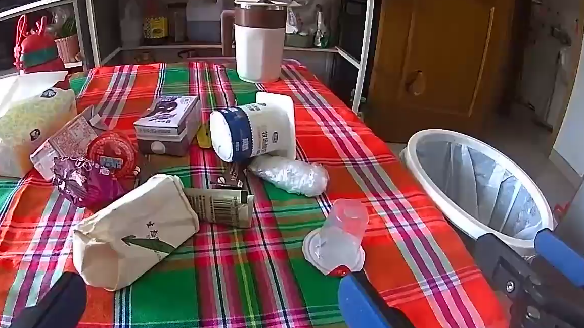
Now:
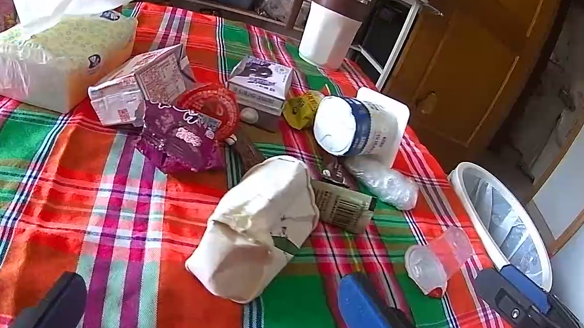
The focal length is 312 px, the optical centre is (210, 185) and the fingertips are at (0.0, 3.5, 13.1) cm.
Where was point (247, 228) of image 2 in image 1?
[90, 231]
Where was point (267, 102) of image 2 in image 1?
[166, 133]
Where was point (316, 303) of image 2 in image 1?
[187, 290]
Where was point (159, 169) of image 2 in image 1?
[78, 206]
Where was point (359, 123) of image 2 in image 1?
[234, 128]
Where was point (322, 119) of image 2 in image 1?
[213, 133]
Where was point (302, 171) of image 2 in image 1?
[167, 184]
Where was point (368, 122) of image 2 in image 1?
[246, 124]
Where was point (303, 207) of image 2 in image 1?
[175, 213]
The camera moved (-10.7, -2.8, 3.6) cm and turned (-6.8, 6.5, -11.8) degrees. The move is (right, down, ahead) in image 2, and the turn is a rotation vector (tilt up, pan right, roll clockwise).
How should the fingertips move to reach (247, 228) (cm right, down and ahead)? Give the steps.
Same point in image 1: (90, 231)
Lens distortion: small
Corrected for the turn = (90, 231) rotated by (6.8, -6.5, 11.8) degrees = (45, 165)
Parallax in x = 45 − 247 = -202 px
Pixels from centre = 45 − 210 = -165 px
Depth = (focal length × move right − pixels from centre × move ahead) / parallax = (312 × (-10.7) − (-165) × 3.6) / (-202) = (-3338.4 − (-594)) / (-202) = -2744.4 / (-202) = 13.6 cm
Right of the camera = (x − centre x) × depth / focal length = (247 − 210) × 13.6 / 312 = 1.6 cm
Down from the camera = (y − centre y) × depth / focal length = (228 − 185) × 13.6 / 312 = 1.9 cm
From the fingertips = (right, down, depth) − fingertips = (1.6, 1.9, 13.6) − (0.0, 3.5, 13.1) = (1.6, -1.6, 0.5) cm
Between the fingers? maybe
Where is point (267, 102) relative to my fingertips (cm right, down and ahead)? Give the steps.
Same point in image 1: (166, 133)
Lens distortion: small
Corrected for the turn = (166, 133) rotated by (6.8, -6.5, 11.8) degrees = (144, 80)
Parallax in x = 144 − 267 = -123 px
Pixels from centre = 144 − 210 = -66 px
Depth = (focal length × move right − pixels from centre × move ahead) / parallax = (312 × (-10.7) − (-66) × 3.6) / (-123) = (-3338.4 − (-237.6)) / (-123) = -3100.8 / (-123) = 25.2 cm
Right of the camera ≈ 4.7 cm
Down from the camera ≈ -6.9 cm
From the fingertips = (right, down, depth) − fingertips = (4.7, -6.9, 25.2) − (0.0, 3.5, 13.1) = (4.7, -10.4, 12.1) cm
Between the fingers? no
